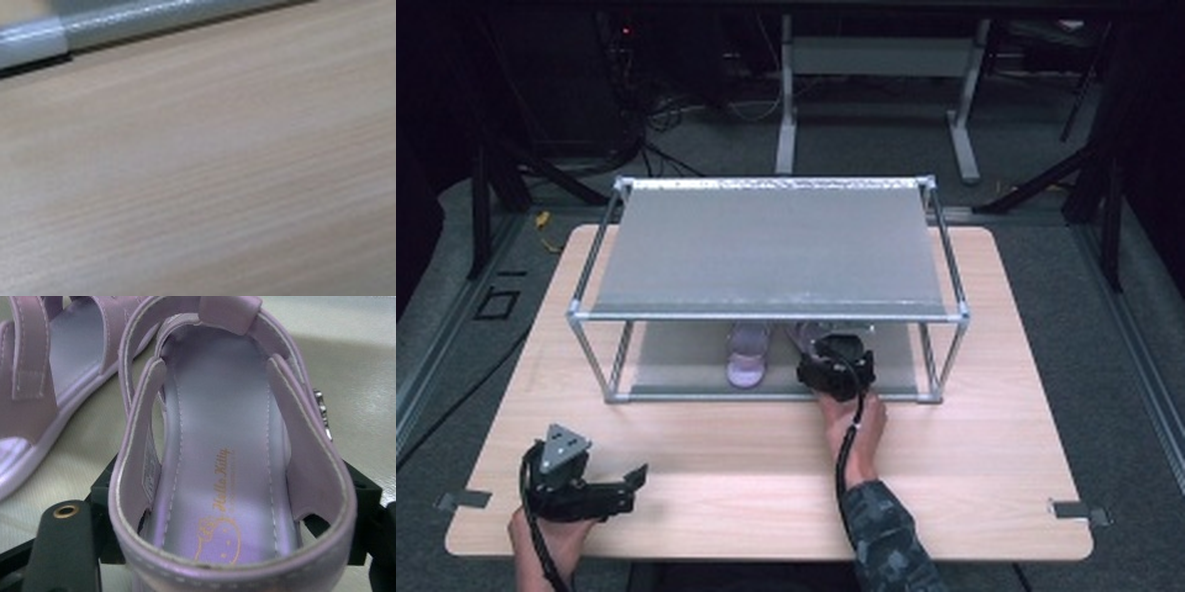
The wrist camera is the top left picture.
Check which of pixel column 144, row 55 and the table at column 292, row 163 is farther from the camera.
pixel column 144, row 55
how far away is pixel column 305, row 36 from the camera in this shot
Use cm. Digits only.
19.3
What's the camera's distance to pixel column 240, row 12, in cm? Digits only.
20.0
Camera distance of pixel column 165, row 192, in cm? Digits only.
15.4
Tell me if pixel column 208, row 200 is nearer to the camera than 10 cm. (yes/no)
no
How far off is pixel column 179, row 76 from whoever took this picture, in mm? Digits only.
180
